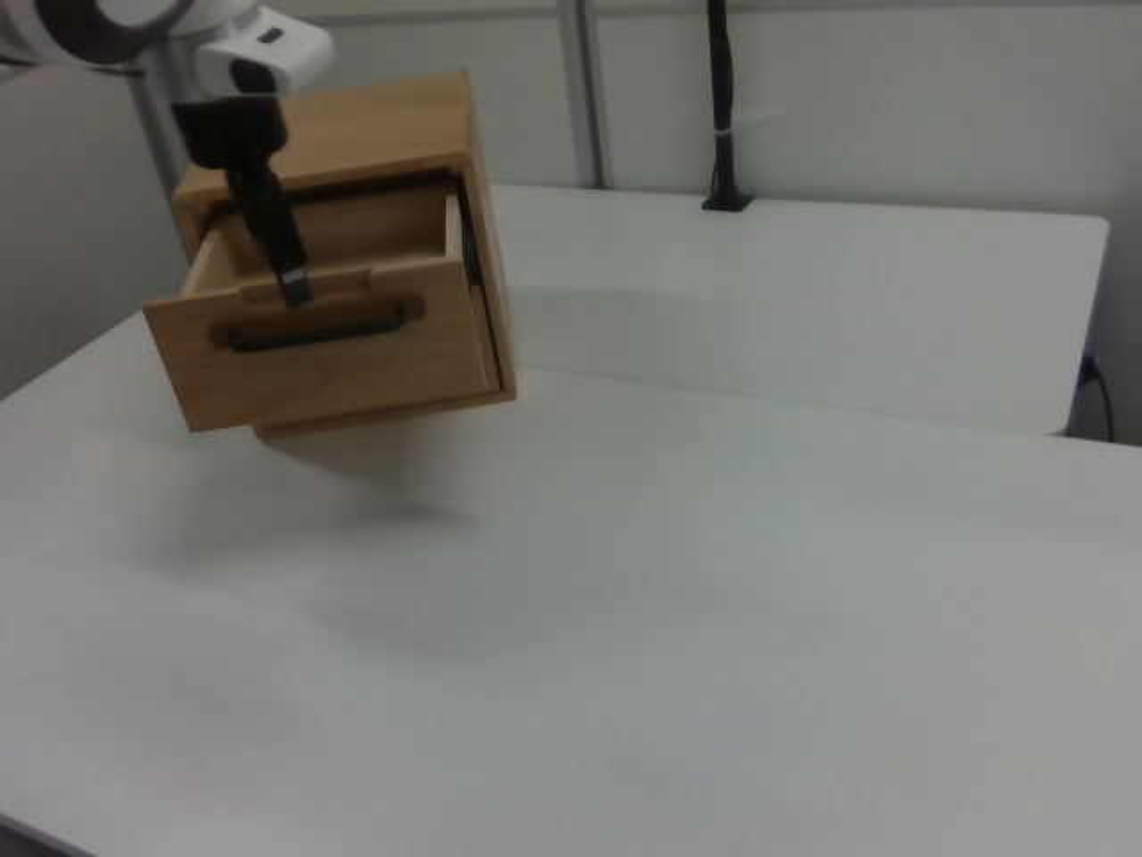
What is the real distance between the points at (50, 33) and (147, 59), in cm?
11.4
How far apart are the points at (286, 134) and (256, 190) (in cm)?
5.0
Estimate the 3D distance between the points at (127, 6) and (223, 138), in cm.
13.7
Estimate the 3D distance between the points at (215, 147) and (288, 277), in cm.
10.8
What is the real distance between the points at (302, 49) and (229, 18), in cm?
5.1
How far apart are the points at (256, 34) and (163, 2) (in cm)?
8.4
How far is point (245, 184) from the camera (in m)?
0.80
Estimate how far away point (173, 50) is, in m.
0.72
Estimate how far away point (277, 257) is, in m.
0.80
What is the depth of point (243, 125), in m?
0.77
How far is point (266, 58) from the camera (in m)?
0.72
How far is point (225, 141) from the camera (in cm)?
77.2
